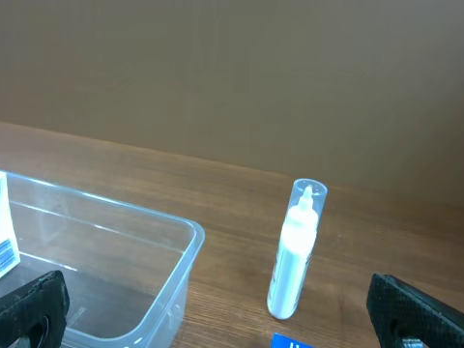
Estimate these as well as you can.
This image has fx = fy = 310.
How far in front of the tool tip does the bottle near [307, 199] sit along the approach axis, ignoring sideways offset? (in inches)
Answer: 6.5 in
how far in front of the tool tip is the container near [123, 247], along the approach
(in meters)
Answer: 0.171 m
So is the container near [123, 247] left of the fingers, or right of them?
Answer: Left
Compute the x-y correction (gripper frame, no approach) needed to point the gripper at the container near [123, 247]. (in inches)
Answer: Left by 3.9 in, down by 4.7 in
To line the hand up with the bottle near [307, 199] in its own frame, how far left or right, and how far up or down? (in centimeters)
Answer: Right by 6.9 cm, down by 6.1 cm
